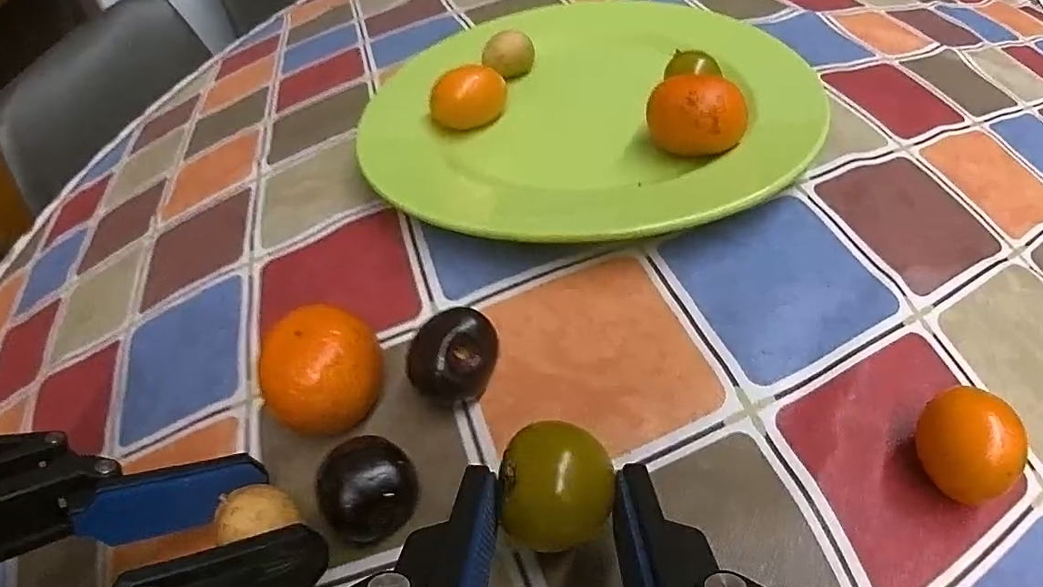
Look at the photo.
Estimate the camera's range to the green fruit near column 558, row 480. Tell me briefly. Its depth is about 11.1 cm.
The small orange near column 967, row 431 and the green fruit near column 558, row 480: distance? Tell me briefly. 10.6 cm
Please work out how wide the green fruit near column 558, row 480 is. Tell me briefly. Close to 2.4 cm.
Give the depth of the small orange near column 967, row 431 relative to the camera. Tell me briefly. I'd estimate 11.4 cm.
